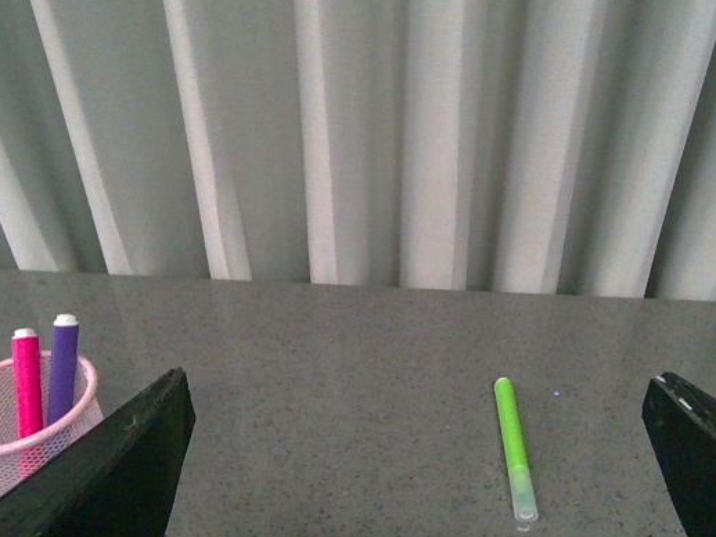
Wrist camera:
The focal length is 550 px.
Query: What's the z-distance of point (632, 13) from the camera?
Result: Approx. 509 millimeters
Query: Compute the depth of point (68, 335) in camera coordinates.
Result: Approx. 359 millimeters
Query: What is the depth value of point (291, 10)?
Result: Approx. 535 millimeters
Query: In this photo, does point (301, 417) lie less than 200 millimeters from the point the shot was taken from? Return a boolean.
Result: False
